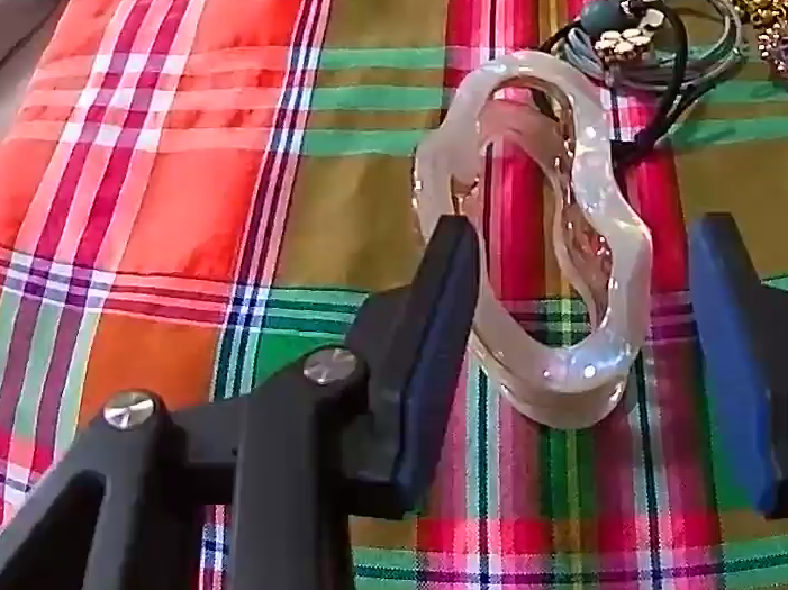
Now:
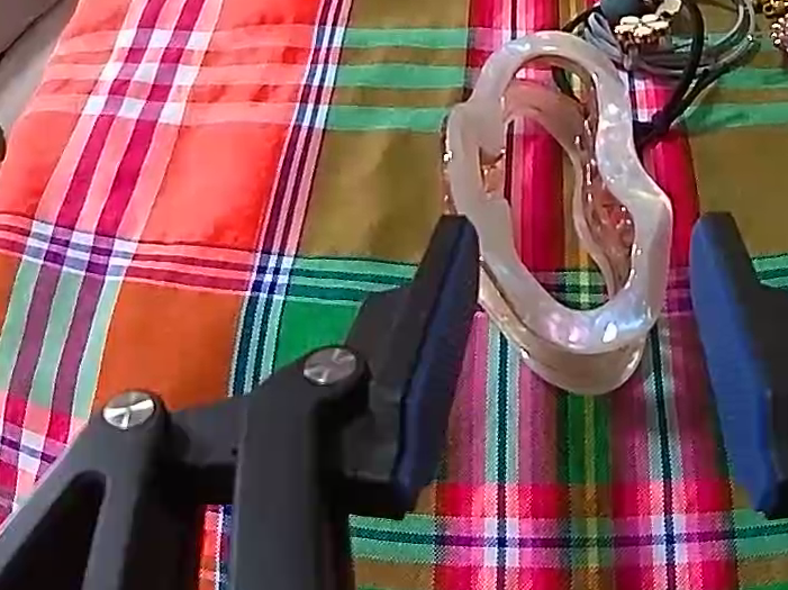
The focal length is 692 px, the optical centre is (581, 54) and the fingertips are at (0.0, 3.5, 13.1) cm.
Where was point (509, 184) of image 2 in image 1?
[487, 211]
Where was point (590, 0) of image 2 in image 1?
[571, 15]
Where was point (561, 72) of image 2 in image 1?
[539, 93]
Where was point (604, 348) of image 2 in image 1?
[581, 388]
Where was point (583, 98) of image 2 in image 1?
[563, 119]
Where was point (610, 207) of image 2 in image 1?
[590, 235]
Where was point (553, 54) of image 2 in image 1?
[529, 75]
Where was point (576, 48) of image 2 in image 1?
[553, 69]
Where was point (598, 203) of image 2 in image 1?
[578, 230]
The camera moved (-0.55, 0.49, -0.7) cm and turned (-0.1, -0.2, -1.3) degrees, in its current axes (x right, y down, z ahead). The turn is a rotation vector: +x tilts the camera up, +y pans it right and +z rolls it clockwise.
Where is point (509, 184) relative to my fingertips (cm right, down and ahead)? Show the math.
Match in image 1: (487, 211)
Lens distortion: small
With the camera's turn undone = (487, 211) rotated by (0.1, 0.2, 1.3) degrees = (486, 208)
Disparity in y = 208 - 184 = 24 px
Pixels from centre = 208 - 54 = 154 px
Depth = (focal length * move down - pixels from centre * move ahead) / disparity = (692 * 0.49 - 154 * (-0.7)) / 24 = (339.08 - (-107.8)) / 24 = 446.88 / 24 = 18.6 cm
Right of the camera = (x - centre x) * depth / focal length = (509 - 581) * 18.6 / 692 = -1.9 cm
Down from the camera = (y - centre y) * depth / focal length = (184 - 54) * 18.6 / 692 = 3.5 cm
Offset = (right, down, depth) - fingertips = (-1.9, 3.5, 18.6) - (0.0, 3.5, 13.1) = (-1.9, 0.0, 5.5) cm
Between the fingers? no
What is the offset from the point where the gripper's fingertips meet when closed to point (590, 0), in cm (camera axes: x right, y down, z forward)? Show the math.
Match in image 1: (571, 15)
Lens distortion: small
With the camera's turn undone = (571, 15) rotated by (0.1, 0.2, 1.3) degrees = (574, 14)
Disparity in x = 574 - 590 = -16 px
Pixels from centre = 574 - 581 = -7 px
Depth = (focal length * move right - pixels from centre * move ahead) / disparity = (692 * (-0.55) - (-7) * (-0.7)) / (-16) = (-380.6 - 4.9) / (-16) = -385.5 / (-16) = 24.1 cm
Right of the camera = (x - centre x) * depth / focal length = (590 - 581) * 24.1 / 692 = 0.3 cm
Down from the camera = (y - centre y) * depth / focal length = (0 - 54) * 24.1 / 692 = -1.9 cm
Offset = (right, down, depth) - fingertips = (0.3, -1.9, 24.1) - (0.0, 3.5, 13.1) = (0.3, -5.4, 11.0) cm
Between the fingers? no
